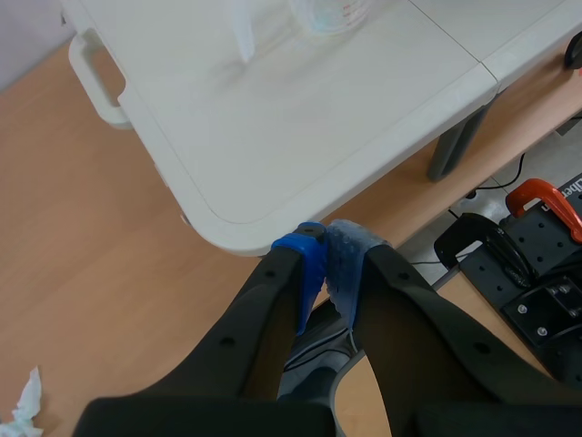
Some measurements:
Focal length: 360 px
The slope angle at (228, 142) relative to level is 4°.
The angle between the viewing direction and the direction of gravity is 19°.
